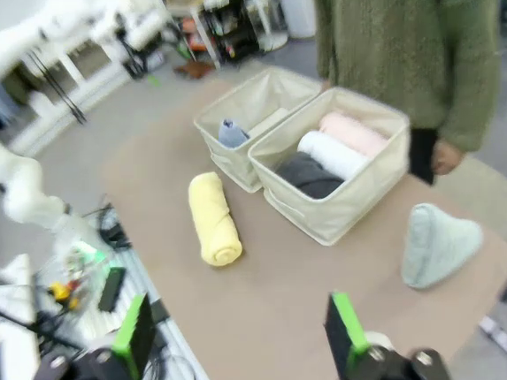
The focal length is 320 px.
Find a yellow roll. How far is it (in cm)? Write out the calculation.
Position in the image: (221, 248)
Endpoints: (195, 225), (229, 214)
Size in the image = √((229 - 195)² + (225 - 214)²) = 36 px
Real size ≈ 7.7 cm
Distance from the camera = focal length × real size / size in the image = 320 × 7.7 / 36 = 68.4 cm
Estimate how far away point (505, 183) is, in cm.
138.8
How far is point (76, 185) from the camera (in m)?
2.785
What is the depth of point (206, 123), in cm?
82.4
